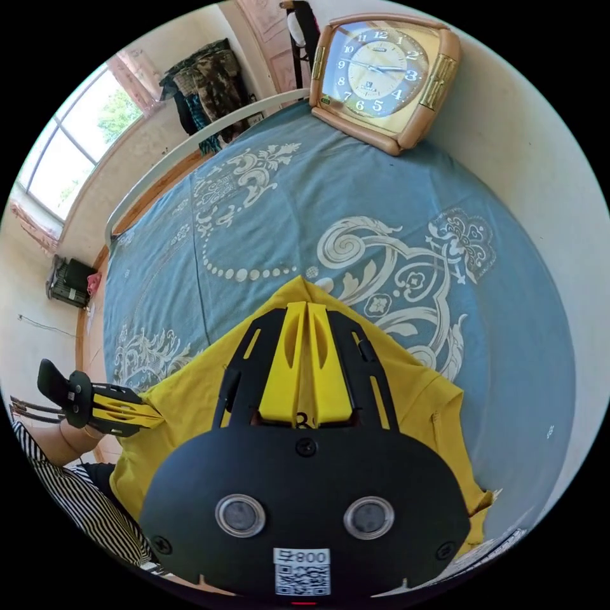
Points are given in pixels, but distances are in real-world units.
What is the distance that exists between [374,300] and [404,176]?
234mm

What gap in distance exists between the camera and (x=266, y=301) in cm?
22.1

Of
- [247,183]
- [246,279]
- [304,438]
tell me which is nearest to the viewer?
[304,438]

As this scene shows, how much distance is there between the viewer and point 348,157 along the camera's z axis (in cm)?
26.2

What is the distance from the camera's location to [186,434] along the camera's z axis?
0.596ft

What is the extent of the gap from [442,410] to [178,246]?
49.9 centimetres

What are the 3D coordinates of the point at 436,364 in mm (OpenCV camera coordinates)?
(142, 59, 160)

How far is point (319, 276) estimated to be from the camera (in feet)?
0.70

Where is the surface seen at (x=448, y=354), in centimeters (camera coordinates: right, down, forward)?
(15.8, 4.9, 15.8)

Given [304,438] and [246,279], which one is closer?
[304,438]

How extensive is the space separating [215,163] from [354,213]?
45.5cm

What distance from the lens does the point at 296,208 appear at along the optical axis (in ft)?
0.82

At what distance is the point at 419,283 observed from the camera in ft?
0.61

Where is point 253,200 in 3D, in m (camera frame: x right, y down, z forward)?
(-0.097, -0.200, 0.281)

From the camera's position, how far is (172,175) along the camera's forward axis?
158.0 cm

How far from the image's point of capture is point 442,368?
156 millimetres

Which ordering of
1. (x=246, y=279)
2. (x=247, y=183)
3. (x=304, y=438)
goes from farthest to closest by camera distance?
1. (x=247, y=183)
2. (x=246, y=279)
3. (x=304, y=438)

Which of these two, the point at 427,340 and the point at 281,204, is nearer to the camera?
the point at 427,340

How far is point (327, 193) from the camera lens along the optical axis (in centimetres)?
24.6

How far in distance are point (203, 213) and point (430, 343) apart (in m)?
0.45

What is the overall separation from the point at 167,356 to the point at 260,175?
38.4 centimetres

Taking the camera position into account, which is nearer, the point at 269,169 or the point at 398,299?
the point at 398,299

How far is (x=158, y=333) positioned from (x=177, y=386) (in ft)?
0.40
